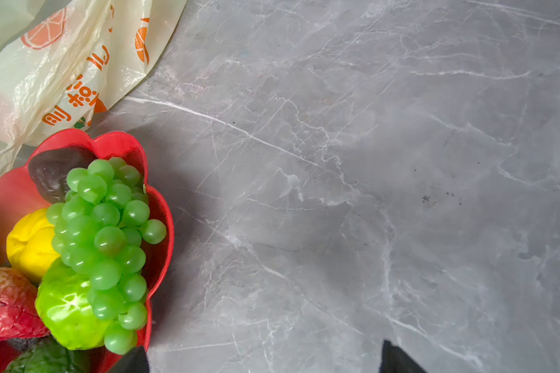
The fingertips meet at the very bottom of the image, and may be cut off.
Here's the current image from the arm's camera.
### Is moving up or moving down in the wrist cam view what aims the gripper at the bag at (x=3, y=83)?
Options: down | up
up

### L/R offset to the red plate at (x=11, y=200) from the tips?
Options: left: 258 millimetres | right: 258 millimetres
left: 258 millimetres

### Is the bag on the gripper's right or left side?
Options: left | right
left

### how far forward must the claw go to be level with the bag
Options: 110 millimetres | 202 millimetres
202 millimetres

### Does the TCP fall short of the red plate after 400 millimetres along its heading?
Options: No | Yes
No

